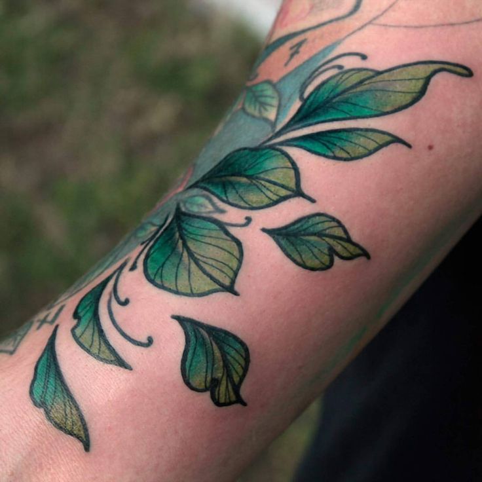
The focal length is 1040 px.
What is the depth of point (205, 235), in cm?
32.9
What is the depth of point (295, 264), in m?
0.322
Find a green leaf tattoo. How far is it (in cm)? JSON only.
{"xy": [209, 240], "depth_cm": 32.7}
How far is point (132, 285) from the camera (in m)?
0.329
